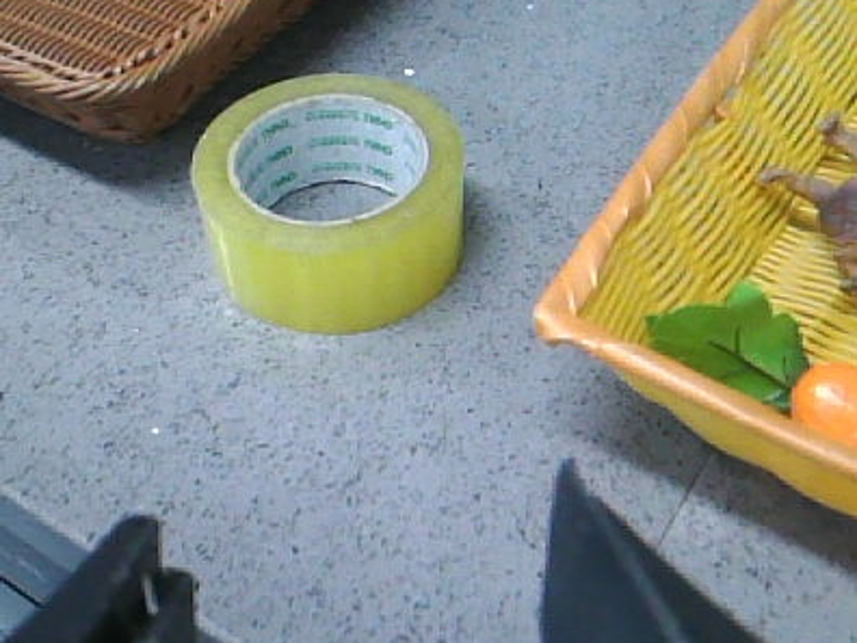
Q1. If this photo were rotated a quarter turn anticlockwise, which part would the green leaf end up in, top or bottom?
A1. top

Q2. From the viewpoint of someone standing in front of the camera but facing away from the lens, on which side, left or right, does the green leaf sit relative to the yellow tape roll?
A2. right

